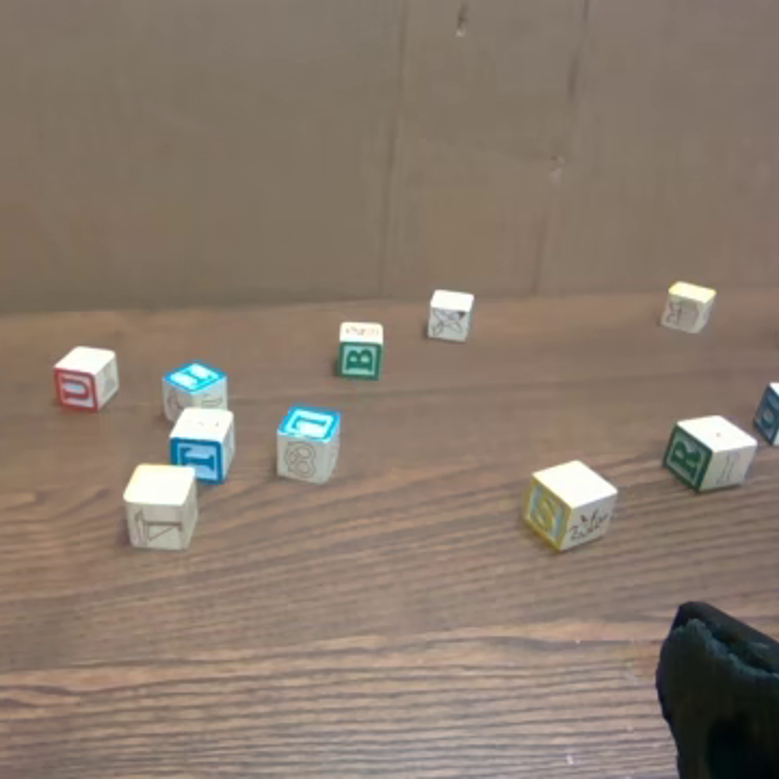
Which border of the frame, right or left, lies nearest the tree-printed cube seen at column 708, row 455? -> right
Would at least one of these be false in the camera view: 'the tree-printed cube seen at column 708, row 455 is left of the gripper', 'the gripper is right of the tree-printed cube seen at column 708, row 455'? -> yes
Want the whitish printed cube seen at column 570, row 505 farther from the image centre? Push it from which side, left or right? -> left
